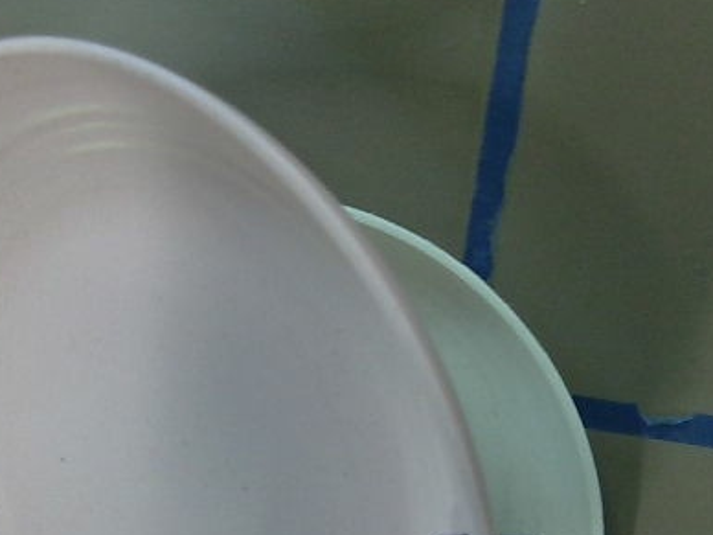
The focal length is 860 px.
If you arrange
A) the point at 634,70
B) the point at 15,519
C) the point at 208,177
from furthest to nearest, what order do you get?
the point at 634,70 → the point at 15,519 → the point at 208,177

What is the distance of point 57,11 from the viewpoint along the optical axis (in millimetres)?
278

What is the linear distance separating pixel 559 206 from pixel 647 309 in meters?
0.04

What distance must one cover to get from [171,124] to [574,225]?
0.437ft

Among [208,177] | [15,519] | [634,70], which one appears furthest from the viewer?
[634,70]

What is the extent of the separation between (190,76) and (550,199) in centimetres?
11.8

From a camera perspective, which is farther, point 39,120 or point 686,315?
point 686,315

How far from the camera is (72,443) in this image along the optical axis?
0.22 metres

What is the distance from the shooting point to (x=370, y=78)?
26.5 centimetres

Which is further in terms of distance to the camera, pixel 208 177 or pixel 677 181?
pixel 677 181

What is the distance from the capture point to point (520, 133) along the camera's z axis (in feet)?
0.85

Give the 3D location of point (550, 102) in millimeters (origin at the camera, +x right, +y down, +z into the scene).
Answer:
(59, -50, 257)

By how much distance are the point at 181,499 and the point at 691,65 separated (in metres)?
0.19

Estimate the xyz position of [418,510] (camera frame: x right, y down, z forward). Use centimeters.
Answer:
(1.2, 4.9, 17.2)

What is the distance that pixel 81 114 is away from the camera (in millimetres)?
187

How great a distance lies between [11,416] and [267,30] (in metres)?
0.13

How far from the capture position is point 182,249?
0.632 ft

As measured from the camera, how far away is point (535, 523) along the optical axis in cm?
25.4

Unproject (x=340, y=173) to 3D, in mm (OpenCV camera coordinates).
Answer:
(-5, -29, 270)

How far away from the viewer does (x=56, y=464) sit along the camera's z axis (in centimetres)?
22.4

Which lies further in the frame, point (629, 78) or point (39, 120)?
point (629, 78)

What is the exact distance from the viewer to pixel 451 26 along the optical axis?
0.848 ft

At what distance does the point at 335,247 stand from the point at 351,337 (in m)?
0.02
